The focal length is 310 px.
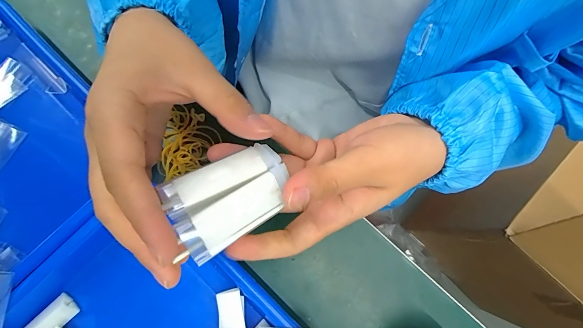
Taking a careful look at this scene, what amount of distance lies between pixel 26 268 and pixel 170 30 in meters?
0.224

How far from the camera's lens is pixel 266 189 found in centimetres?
16.2

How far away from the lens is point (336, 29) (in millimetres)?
258

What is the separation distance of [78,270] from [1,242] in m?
0.077

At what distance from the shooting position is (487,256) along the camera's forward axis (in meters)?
0.706

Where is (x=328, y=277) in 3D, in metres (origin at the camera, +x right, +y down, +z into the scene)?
(0.032, 0.099, 0.272)

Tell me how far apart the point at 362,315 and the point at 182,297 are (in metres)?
0.157

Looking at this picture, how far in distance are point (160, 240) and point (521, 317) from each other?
77.4 cm

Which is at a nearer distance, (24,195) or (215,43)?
(215,43)

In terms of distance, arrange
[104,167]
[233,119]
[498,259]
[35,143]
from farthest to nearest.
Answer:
[498,259], [35,143], [233,119], [104,167]

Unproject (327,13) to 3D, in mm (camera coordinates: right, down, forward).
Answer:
(29, -123, 253)

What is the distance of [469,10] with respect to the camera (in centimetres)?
18.9

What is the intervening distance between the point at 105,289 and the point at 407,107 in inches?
11.56

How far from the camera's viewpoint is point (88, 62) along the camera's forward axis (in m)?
0.320

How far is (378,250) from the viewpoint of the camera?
276 mm

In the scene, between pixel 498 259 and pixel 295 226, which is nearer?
pixel 295 226

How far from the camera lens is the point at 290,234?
194 mm

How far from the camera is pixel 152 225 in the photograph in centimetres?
12.8

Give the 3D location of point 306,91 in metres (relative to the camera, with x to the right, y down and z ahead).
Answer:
(0.016, -0.082, 0.353)

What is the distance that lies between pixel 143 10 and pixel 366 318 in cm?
27.9

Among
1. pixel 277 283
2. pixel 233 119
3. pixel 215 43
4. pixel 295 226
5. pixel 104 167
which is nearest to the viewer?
pixel 104 167

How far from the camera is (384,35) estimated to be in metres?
0.234

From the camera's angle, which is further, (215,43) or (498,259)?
(498,259)
